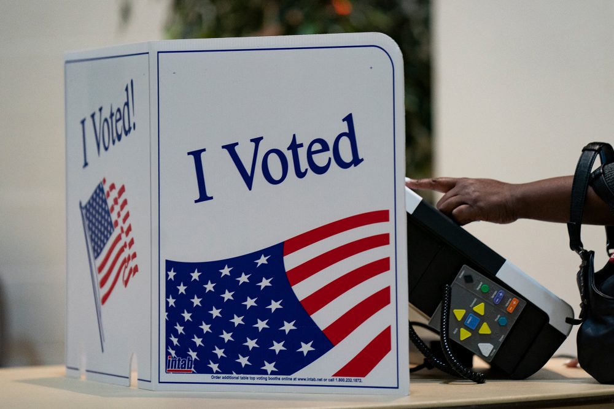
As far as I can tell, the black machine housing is 5.5 feet from the camera.
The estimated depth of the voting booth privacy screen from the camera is 5.2 feet.
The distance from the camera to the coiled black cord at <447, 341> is 5.4 feet.
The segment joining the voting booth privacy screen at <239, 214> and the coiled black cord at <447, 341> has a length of 1.3 feet.
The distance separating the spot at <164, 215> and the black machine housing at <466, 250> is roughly 1.6 feet.
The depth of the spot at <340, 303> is 5.1 feet.
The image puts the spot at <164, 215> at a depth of 5.2 feet.
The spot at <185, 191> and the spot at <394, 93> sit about 1.1 feet from each other.
